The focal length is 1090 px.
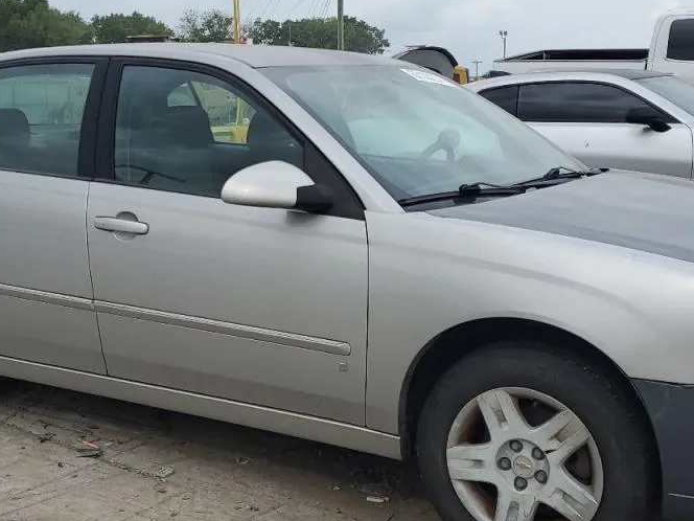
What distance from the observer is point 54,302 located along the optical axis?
4.33m

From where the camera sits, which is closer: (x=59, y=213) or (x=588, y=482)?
(x=588, y=482)

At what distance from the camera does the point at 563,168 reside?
440 centimetres

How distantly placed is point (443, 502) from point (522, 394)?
469 millimetres

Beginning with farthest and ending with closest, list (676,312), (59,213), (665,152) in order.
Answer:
(665,152), (59,213), (676,312)

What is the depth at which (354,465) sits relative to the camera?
4325 millimetres

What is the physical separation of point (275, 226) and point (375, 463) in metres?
1.16

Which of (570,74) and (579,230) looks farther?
(570,74)

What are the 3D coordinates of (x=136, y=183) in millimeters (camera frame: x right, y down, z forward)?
(-797, -290, 4157)

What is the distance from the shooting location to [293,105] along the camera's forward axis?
12.7 ft

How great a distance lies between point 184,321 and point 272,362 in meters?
0.40

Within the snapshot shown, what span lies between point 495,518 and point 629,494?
450 mm

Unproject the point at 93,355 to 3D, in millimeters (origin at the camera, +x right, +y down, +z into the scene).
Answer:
(-1000, 374, 4307)

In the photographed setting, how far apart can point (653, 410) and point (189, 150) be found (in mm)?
1974

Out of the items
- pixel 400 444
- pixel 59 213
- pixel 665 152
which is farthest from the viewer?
pixel 665 152

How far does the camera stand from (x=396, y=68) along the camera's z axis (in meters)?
4.70

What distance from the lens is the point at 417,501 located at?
3.97m

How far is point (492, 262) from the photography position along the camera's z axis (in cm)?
331

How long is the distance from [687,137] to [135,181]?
5077 millimetres

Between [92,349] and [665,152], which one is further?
[665,152]

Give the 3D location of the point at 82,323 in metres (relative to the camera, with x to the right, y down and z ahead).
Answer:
(-1.04, 0.25, 4.29)

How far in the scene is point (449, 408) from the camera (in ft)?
11.1

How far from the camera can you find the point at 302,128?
3.79 metres
